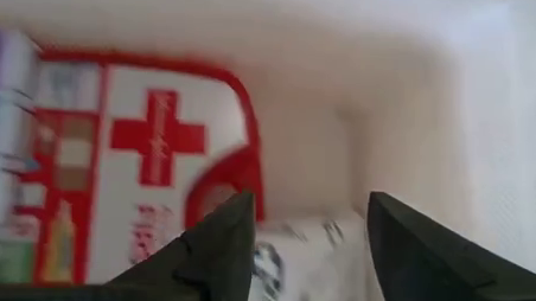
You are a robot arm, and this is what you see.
Q1. To widen the gap between the white printed packet at x=298, y=271 and the red first-aid pouch at x=157, y=170, which way in the picture should the white printed packet at x=298, y=271 be slid, left or right?
A: left B: right
A1. B

Q2. Which horizontal direction in the camera image points from the red first-aid pouch at x=157, y=170 toward the white printed packet at x=298, y=271: left or right?
A: right B: left
A2. A

Q3. If you slide a sheet of paper down over the printed photo from its top edge, which of the red first-aid pouch at x=157, y=170 or the white printed packet at x=298, y=271 gets hidden first?
A: the red first-aid pouch B: the white printed packet
A3. A

